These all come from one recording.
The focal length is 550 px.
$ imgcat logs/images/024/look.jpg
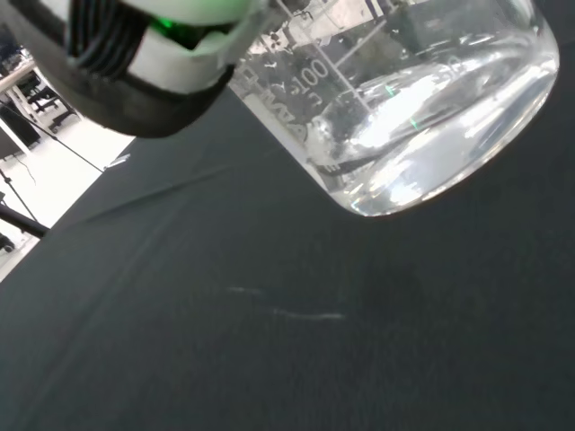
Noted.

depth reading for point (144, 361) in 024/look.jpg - 39.0 cm.
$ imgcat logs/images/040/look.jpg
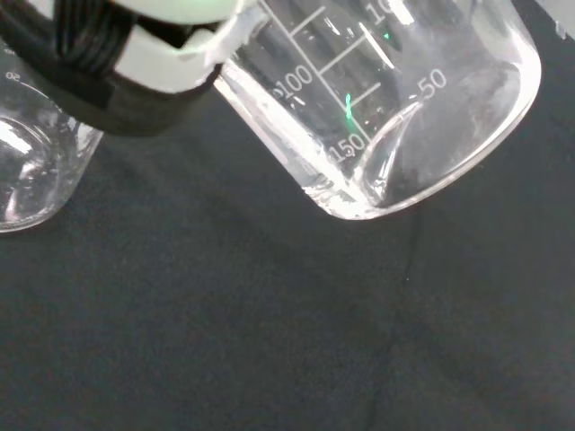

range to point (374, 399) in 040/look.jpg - 26.2 cm.
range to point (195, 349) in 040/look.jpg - 22.4 cm.
